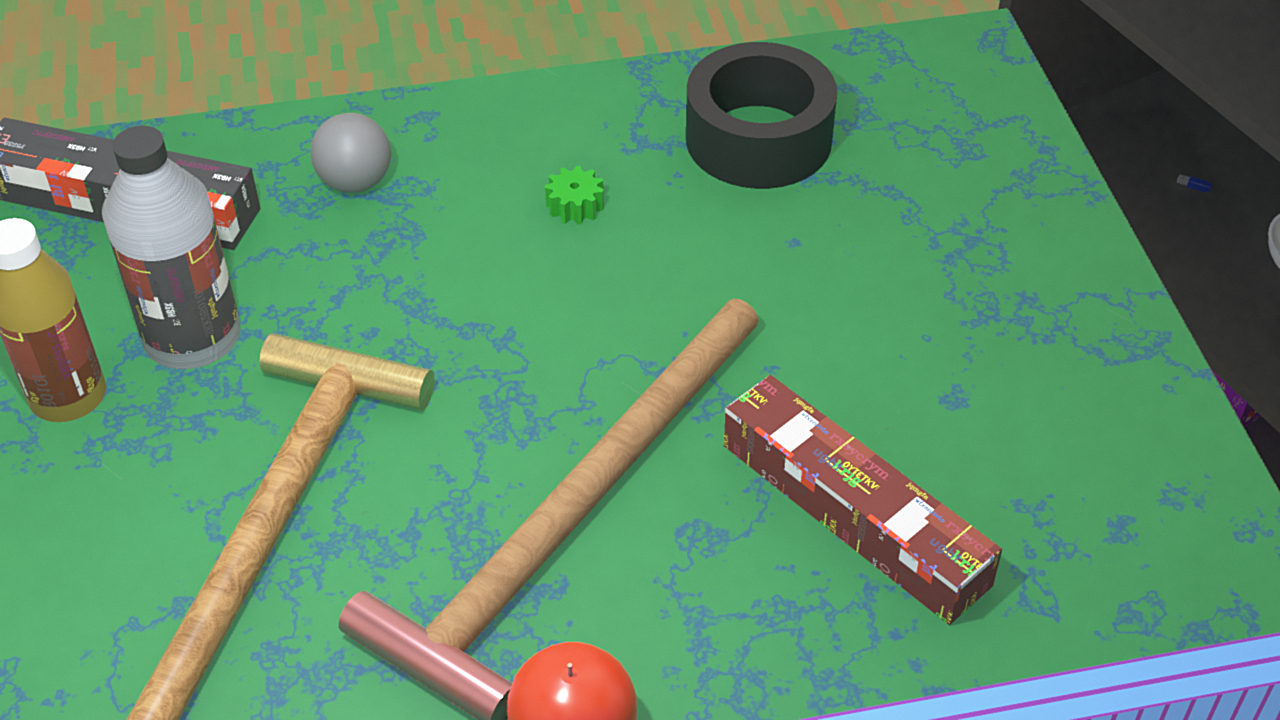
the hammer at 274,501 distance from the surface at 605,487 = 19.8cm
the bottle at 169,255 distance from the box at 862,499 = 44.6cm
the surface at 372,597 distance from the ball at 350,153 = 35.9cm
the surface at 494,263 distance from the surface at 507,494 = 20.2cm
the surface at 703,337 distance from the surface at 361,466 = 23.3cm
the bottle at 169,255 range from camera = 108.0cm
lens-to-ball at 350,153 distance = 122.6cm
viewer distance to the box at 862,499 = 103.2cm
